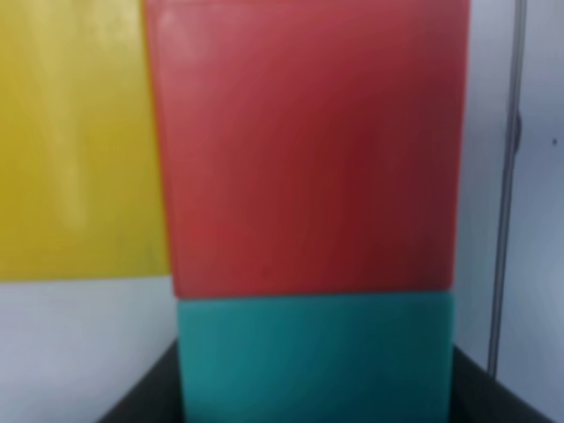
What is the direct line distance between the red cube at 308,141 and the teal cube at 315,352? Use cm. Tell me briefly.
About 3.3 centimetres apart.
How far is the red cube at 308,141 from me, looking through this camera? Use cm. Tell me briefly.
Looks like 7.5 centimetres.
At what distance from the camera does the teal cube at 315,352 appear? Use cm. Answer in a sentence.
I'd estimate 8.4 centimetres.
